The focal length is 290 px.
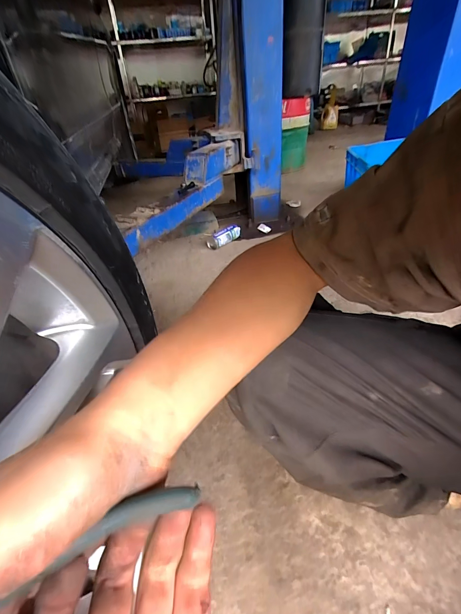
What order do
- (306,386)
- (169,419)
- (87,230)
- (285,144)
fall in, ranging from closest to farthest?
(169,419)
(87,230)
(306,386)
(285,144)

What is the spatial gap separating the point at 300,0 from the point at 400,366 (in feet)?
4.130

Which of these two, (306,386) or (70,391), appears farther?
(306,386)

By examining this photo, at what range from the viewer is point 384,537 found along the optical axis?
1.485ft

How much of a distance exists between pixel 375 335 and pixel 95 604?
0.293 metres

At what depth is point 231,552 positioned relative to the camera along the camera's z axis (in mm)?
449

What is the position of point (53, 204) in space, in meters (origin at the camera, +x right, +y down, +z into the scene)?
(-0.106, -0.061, 0.175)

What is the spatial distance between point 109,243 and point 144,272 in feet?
3.181

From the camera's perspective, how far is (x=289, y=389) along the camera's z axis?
0.256 metres

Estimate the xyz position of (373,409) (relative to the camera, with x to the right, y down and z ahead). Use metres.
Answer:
(0.131, 0.093, 0.266)

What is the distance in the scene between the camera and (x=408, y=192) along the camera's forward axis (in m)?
0.207

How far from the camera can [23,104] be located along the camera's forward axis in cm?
16.1

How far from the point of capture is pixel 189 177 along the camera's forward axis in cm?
121.1

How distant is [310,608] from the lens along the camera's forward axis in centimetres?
39.7

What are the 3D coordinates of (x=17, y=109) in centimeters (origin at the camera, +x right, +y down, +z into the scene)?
(-11.3, -10.5, 15.5)

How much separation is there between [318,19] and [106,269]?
154.2 centimetres

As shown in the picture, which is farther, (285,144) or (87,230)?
(285,144)

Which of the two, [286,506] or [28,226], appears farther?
[286,506]

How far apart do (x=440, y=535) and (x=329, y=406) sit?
0.396 metres

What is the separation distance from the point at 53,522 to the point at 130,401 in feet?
0.163

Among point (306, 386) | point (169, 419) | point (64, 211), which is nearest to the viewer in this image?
point (169, 419)

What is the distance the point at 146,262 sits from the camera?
1.263m

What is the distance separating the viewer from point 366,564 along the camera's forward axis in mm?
426
